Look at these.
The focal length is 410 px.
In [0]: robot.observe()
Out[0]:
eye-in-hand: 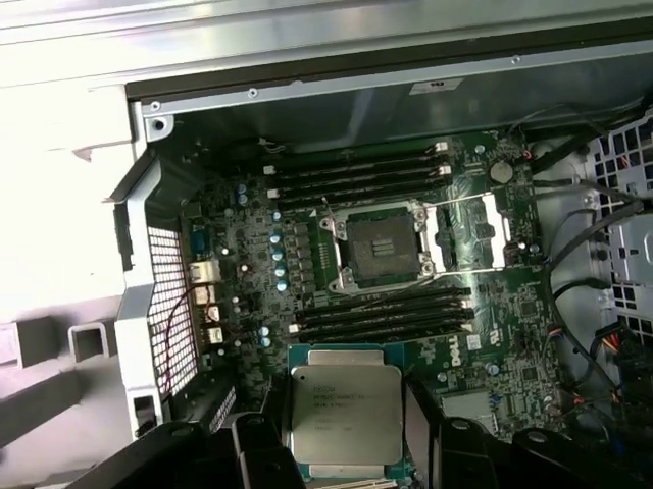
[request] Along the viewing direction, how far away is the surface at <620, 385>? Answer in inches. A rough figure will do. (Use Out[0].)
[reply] Around 13in.
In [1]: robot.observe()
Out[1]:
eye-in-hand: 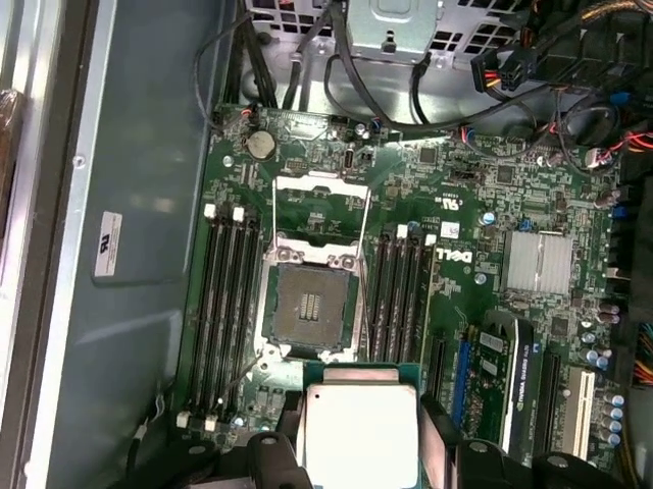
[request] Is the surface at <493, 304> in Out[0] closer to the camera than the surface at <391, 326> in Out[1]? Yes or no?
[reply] No.
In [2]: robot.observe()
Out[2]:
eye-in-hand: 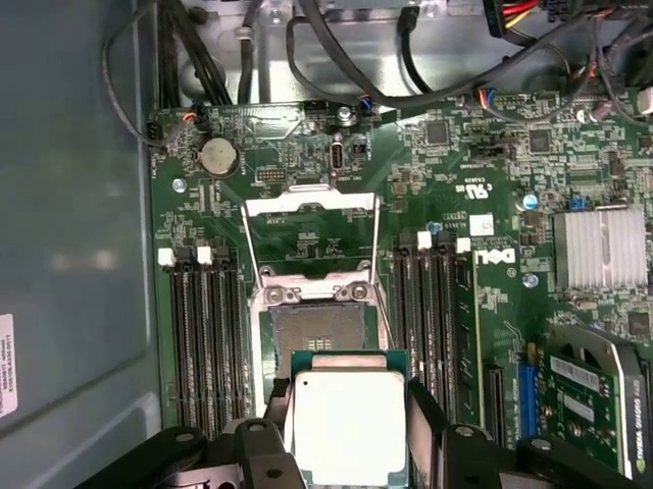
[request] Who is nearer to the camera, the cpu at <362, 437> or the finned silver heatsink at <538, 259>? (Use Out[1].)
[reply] The cpu.
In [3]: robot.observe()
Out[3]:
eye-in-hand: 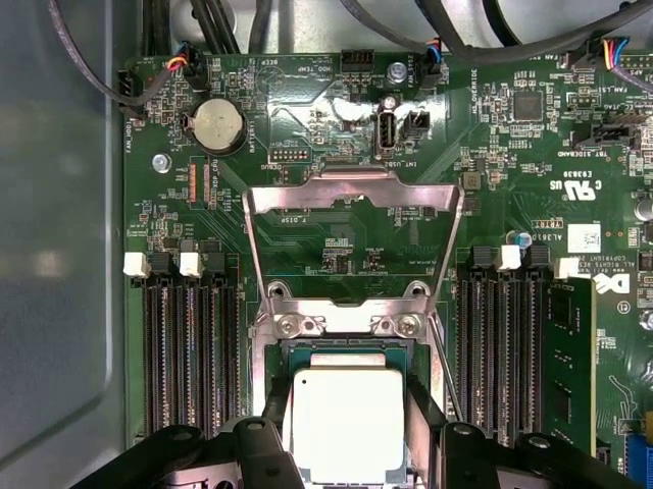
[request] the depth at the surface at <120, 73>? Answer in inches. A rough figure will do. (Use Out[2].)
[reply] Around 8in.
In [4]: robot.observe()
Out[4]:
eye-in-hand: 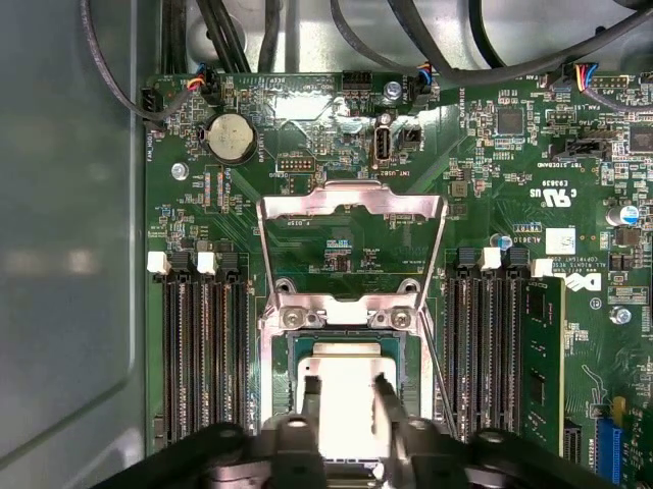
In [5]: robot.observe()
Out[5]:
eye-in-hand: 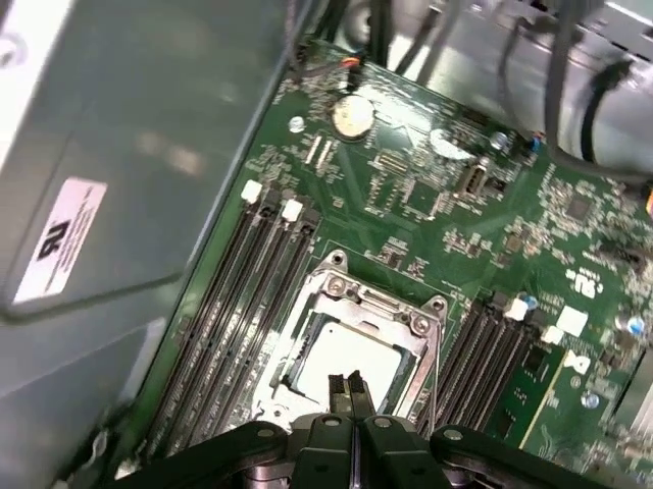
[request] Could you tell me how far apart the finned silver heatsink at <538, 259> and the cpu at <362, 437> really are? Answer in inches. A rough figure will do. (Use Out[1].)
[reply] Around 8in.
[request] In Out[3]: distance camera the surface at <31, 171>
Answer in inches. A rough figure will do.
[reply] Around 5in.
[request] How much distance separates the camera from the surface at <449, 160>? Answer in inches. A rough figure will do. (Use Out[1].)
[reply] Around 12in.
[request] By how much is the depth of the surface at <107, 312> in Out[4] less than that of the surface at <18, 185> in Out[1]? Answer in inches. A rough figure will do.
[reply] 7in.
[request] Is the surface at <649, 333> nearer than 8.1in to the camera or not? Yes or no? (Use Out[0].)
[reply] No.
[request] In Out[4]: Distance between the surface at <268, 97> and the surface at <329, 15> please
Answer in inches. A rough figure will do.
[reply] Around 2in.
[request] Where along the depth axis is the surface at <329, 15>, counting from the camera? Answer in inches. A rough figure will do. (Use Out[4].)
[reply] Around 8in.
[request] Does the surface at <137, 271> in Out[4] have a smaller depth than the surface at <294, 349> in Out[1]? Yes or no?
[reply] Yes.
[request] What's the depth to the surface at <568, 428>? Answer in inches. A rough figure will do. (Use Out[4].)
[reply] Around 7in.
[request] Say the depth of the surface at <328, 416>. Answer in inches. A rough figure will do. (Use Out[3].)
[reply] Around 6in.
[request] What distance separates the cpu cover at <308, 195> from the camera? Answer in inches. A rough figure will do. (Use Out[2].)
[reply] Around 7in.
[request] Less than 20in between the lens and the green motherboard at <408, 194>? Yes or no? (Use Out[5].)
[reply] Yes.
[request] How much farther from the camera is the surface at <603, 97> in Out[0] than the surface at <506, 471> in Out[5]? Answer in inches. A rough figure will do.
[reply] 9in.
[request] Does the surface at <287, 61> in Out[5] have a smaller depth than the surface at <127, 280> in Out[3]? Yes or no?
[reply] No.
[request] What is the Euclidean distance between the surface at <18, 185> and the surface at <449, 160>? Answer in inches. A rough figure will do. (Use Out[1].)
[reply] Around 14in.
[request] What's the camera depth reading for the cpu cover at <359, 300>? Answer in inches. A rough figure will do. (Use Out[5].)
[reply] Around 8in.
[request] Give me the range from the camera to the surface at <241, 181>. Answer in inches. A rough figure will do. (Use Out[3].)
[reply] Around 6in.
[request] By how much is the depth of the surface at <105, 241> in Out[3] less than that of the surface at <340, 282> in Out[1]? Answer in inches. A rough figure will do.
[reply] 5in.
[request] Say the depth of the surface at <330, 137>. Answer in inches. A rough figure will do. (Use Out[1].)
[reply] Around 12in.
